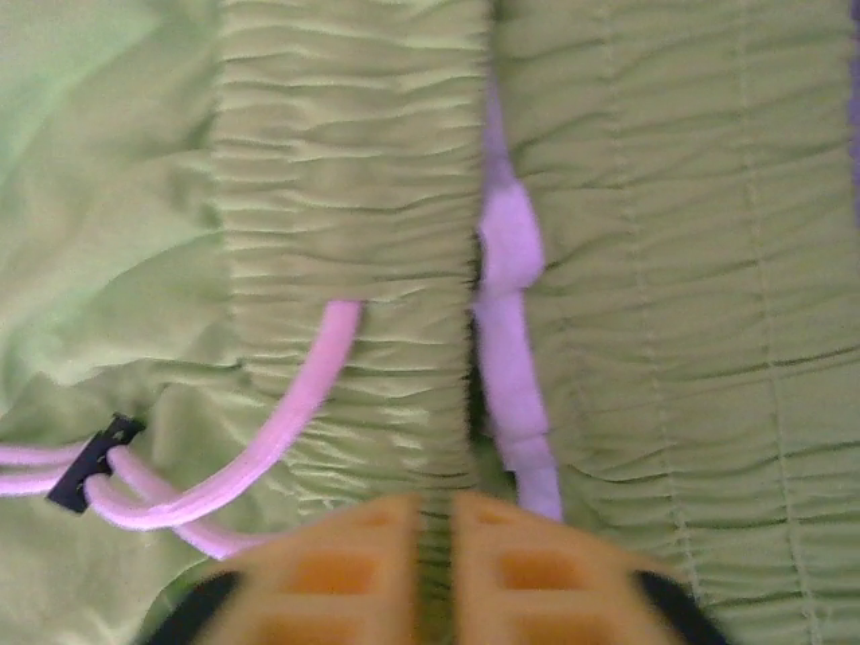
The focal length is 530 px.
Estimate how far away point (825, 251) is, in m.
0.087
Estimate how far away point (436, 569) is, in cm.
8.9
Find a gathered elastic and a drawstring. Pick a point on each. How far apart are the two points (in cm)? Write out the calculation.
Gathered elastic: at (337, 135), depth ≈ 8.7 cm
Drawstring: at (303, 405), depth ≈ 8.9 cm
Offset across the image ≈ 4.6 cm
Depth offset = 8.9 - 8.7 = 0.2 cm
Total distance = √(offset across the image² + depth offset²) = √(4.6² + 0.2²) = 4.6 cm
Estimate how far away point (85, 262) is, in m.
0.116
